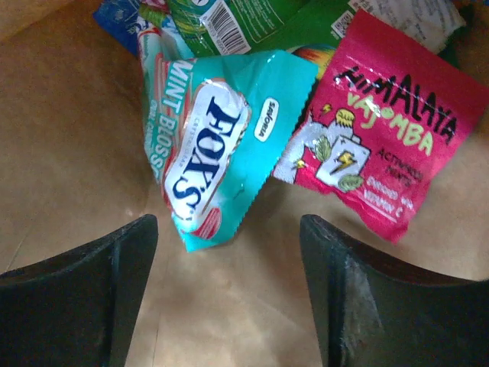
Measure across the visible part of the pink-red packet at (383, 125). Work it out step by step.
Real size ~ 9.3 cm
Edge pixels: (341, 200), (427, 49)
Apparent size = sqrt((427 - 341)**2 + (200 - 49)**2) = 174 px
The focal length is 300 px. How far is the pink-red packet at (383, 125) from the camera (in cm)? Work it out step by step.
Distance from the camera = focal length * real size / apparent size = 300 * 9.3 / 174 = 16.0 cm
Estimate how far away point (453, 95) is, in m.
0.160
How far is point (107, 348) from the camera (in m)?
0.091
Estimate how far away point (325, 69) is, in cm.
16.1
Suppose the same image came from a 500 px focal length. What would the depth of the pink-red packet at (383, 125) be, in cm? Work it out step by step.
Distance from the camera = focal length * real size / apparent size = 500 * 9.3 / 174 = 26.7 cm
